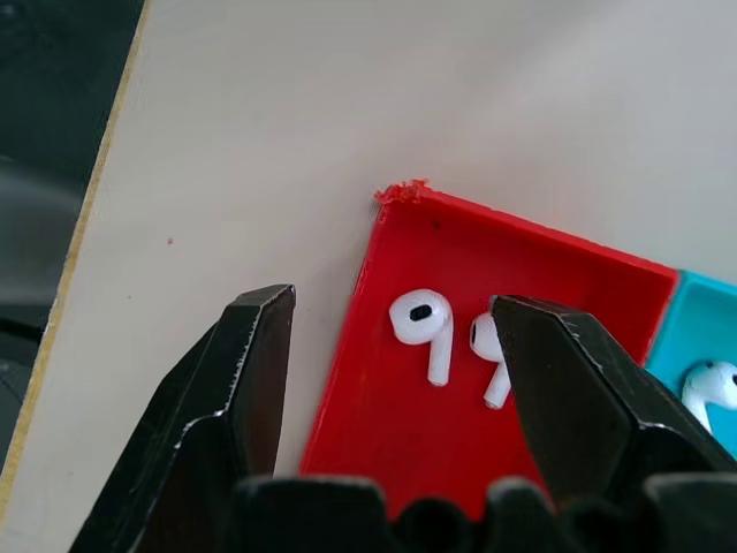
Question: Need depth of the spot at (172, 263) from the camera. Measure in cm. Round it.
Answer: Looks like 13 centimeters.

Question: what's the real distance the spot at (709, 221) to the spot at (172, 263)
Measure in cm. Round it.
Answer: Approximately 16 centimeters.

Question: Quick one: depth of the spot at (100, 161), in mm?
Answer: Looks like 127 millimeters.

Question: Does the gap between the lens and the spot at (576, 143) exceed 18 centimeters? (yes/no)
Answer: no

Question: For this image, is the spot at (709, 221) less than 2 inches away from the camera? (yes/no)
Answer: no

